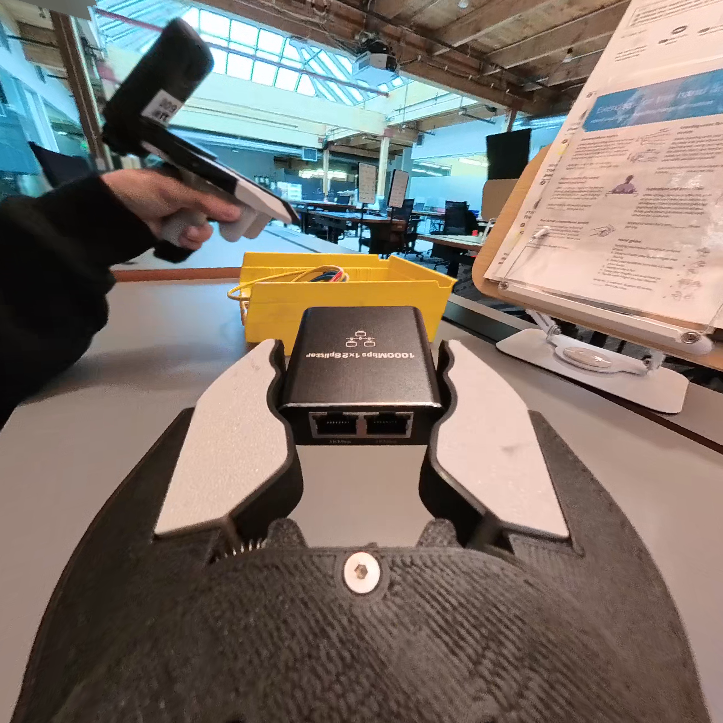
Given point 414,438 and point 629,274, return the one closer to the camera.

Point 414,438

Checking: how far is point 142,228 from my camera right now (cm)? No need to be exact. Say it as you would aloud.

Thirty centimetres

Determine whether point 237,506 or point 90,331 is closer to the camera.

Point 237,506

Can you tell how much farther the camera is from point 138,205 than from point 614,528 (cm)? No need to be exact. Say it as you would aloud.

Twenty-two centimetres

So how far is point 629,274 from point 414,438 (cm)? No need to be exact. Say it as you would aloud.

Thirty-eight centimetres

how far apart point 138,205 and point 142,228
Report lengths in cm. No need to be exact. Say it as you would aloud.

Two centimetres

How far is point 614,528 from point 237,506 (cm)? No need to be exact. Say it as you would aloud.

Eight centimetres

